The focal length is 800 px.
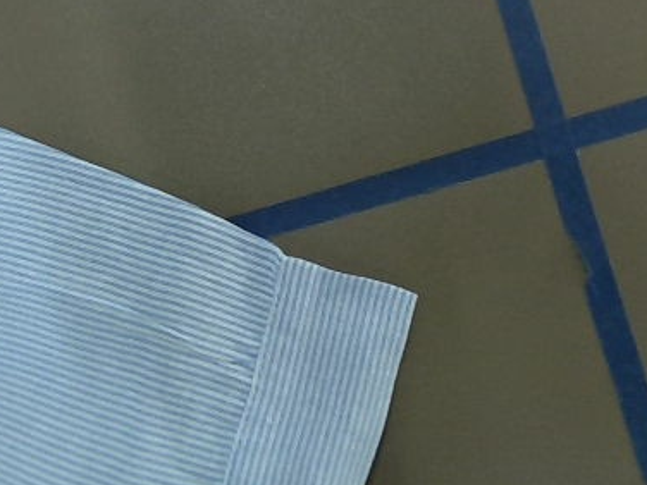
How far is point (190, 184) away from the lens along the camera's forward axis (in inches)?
10.21

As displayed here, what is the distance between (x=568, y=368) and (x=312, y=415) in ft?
0.262

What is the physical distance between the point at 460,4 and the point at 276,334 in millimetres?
120

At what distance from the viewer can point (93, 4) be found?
10.49 inches

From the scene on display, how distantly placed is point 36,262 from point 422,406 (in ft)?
0.435

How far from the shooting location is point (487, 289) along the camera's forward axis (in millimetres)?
249

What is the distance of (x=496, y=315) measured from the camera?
248mm

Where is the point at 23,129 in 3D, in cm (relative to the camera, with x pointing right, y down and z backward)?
(-10.1, -3.8, -26.6)

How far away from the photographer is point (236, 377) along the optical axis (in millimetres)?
246

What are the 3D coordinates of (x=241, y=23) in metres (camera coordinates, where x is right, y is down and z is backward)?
(-0.027, -0.072, -0.262)

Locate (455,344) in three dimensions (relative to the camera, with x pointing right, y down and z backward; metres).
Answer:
(0.041, 0.032, -0.248)

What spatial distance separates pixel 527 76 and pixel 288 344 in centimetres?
11.3

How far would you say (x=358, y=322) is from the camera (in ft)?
0.814

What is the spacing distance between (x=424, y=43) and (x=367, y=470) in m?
0.135

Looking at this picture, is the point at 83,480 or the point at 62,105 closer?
the point at 83,480

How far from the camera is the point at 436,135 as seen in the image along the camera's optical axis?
254 millimetres

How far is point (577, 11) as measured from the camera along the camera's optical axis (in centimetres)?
25.3

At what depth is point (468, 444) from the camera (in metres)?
0.246

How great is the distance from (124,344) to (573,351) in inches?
5.51
